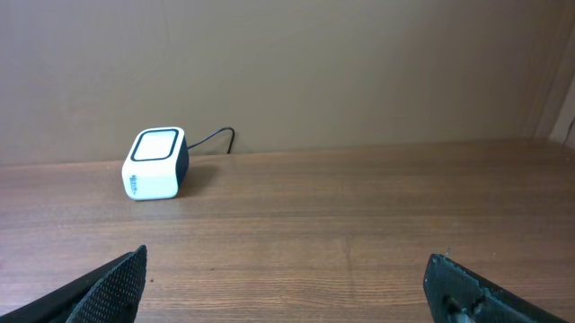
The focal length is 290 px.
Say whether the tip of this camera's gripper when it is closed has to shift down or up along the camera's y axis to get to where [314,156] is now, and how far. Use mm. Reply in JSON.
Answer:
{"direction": "up", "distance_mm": 43}

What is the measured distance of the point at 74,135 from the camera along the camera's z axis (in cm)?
63.5

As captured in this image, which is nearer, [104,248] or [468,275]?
[468,275]

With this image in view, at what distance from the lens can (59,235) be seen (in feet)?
1.368

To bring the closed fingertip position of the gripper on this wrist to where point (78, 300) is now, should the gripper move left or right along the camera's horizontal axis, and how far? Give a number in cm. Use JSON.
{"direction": "left", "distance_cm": 4.7}

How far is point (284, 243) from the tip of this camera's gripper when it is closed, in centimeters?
28.7

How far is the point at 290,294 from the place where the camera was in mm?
301

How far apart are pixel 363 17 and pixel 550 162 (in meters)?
0.424

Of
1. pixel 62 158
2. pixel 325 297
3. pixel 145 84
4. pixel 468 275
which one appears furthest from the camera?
pixel 62 158

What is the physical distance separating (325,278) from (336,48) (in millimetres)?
413

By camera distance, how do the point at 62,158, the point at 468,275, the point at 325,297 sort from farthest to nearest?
the point at 62,158
the point at 325,297
the point at 468,275

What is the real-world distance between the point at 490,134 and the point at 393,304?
1.676 ft

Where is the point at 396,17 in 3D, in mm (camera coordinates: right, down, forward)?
(201, -257, 520)

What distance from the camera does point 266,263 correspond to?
1.128 ft

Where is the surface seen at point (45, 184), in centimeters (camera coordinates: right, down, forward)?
(-46.7, 4.7, 56.3)

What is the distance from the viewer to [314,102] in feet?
1.946

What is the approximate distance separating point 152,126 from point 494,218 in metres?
0.631

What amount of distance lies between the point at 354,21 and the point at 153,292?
0.523 metres

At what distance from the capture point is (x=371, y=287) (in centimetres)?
30.3

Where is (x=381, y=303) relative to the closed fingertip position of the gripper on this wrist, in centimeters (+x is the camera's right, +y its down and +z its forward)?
(9.5, 10.6, 19.0)

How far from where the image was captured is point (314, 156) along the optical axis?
59.9cm

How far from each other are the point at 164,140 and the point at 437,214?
17.81 inches

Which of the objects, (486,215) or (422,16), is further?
(422,16)

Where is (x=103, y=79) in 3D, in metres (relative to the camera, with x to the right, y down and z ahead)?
(-0.363, -0.163, 0.580)

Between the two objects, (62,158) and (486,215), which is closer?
(486,215)

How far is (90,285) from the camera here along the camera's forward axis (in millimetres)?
70

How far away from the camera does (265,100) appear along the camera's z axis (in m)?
0.593
